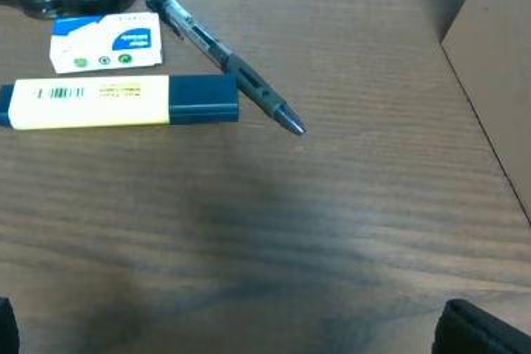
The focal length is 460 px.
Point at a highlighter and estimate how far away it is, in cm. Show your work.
Location: (73, 103)
Edge pixels: (115, 76), (117, 125)
Size in pixels = √((117 − 115)² + (125 − 76)²) = 49 px
Actual size ≈ 2.5 cm
Depth = focal length × actual size / size in pixels = 460 × 2.5 / 49 = 23.5 cm
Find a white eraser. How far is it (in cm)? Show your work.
Location: (99, 42)
Edge pixels: (50, 46), (159, 38)
Size in pixels = √((159 − 50)² + (46 − 38)²) = 109 px
Actual size ≈ 5.6 cm
Depth = focal length × actual size / size in pixels = 460 × 5.6 / 109 = 23.6 cm
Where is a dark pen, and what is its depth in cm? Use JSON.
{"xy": [160, 0], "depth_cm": 26.0}
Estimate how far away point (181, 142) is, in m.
0.222
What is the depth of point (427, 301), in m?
0.186
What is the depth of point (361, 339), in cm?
17.8
